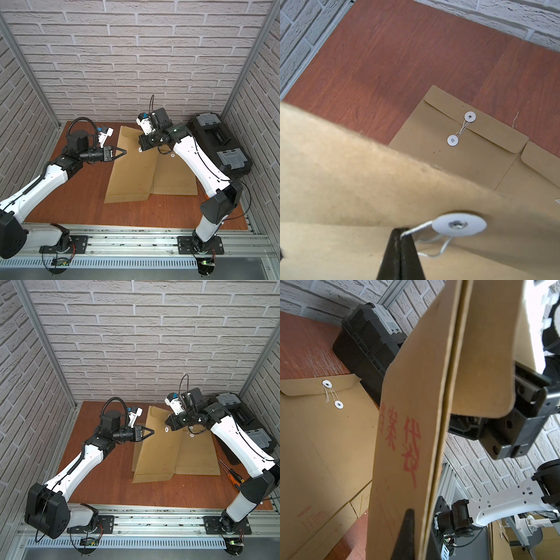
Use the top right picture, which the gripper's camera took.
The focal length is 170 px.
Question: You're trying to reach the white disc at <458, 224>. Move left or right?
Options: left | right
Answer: right

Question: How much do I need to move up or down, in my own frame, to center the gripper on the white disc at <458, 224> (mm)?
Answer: 18 mm up

